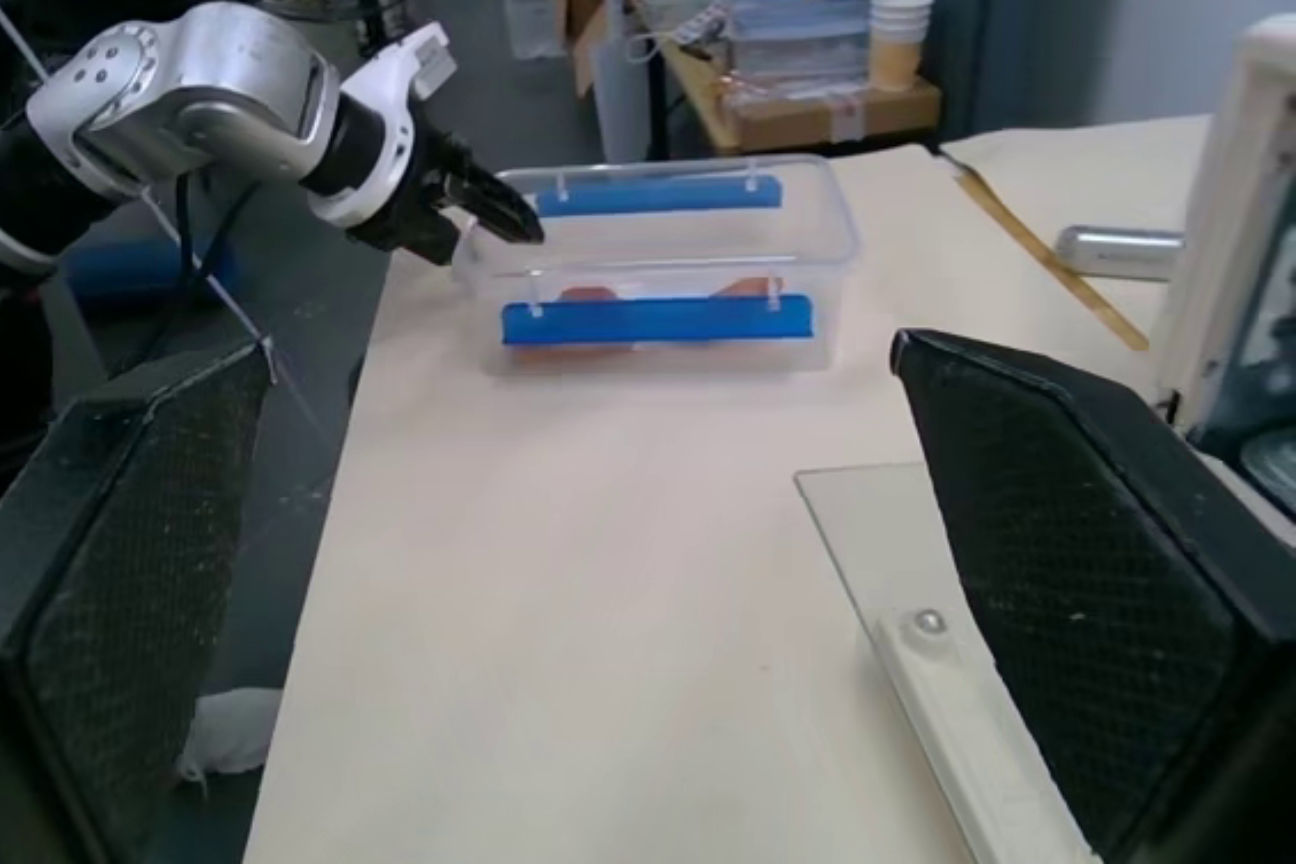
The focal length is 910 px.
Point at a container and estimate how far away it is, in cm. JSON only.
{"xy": [707, 301], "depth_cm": 41.3}
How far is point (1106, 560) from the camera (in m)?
0.067
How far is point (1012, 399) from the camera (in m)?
0.079
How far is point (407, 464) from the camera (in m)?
0.416
